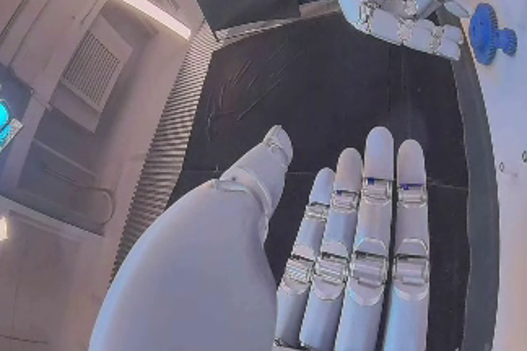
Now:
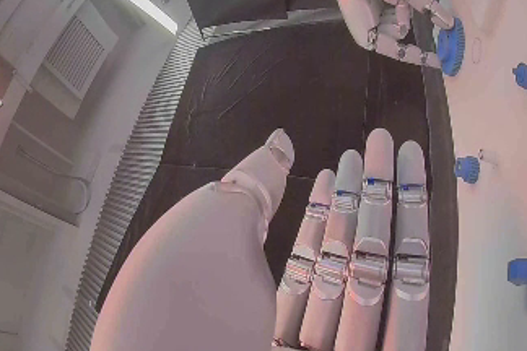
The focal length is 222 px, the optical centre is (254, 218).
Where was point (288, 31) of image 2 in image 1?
[303, 25]
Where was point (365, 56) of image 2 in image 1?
[380, 46]
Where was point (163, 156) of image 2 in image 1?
[185, 162]
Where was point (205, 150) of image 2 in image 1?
[228, 153]
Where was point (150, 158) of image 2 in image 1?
[172, 165]
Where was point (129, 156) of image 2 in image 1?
[151, 165]
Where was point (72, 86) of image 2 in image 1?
[90, 101]
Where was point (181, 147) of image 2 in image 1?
[203, 151]
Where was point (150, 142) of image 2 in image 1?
[171, 149]
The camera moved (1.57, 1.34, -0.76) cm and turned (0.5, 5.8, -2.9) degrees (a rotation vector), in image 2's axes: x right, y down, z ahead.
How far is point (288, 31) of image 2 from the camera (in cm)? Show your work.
Same point in image 1: (303, 25)
Lens distortion: too large to triangulate
Depth by eye ≈ 101.7 cm
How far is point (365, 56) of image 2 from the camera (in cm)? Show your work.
Same point in image 1: (380, 46)
Lens distortion: too large to triangulate
Depth by eye ≈ 79.7 cm
